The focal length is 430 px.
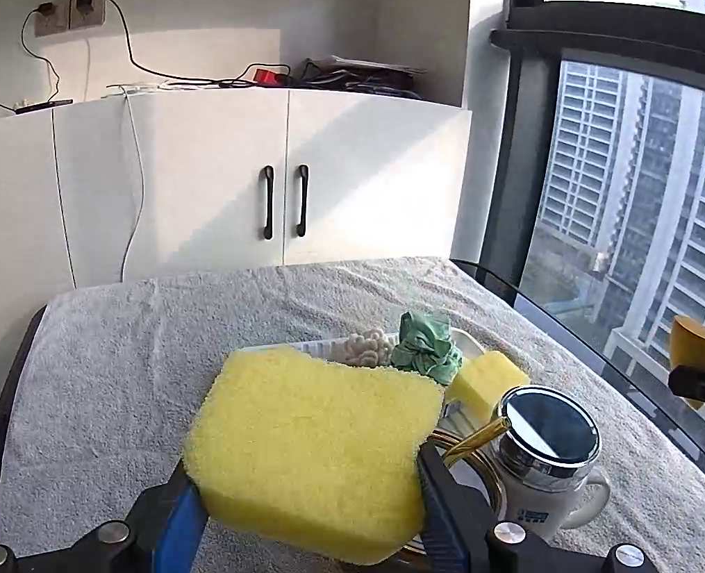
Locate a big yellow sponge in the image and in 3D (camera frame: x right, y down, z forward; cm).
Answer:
(312, 452), at (-0.9, 4.0, 9.7)

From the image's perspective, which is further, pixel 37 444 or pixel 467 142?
pixel 467 142

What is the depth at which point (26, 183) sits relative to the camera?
516 millimetres

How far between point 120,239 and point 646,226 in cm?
97.8

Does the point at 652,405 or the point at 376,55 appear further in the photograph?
the point at 376,55

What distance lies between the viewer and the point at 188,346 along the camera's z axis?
17.93 inches

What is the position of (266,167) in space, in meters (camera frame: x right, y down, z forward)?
(-0.139, -0.201, 0.688)

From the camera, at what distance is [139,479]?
28.3 centimetres

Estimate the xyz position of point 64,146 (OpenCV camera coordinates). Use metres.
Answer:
(-0.429, -0.231, 0.525)

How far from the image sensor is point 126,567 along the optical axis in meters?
0.058

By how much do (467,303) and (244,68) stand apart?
0.783 metres

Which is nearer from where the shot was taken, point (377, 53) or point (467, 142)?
point (467, 142)

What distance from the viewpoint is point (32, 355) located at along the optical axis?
0.400 meters

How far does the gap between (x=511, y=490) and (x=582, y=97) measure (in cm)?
83.9

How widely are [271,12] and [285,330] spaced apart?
33.84 inches

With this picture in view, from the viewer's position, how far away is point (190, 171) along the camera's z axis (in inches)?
25.06

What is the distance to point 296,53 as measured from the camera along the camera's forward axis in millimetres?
985

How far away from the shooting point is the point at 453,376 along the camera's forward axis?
375 mm
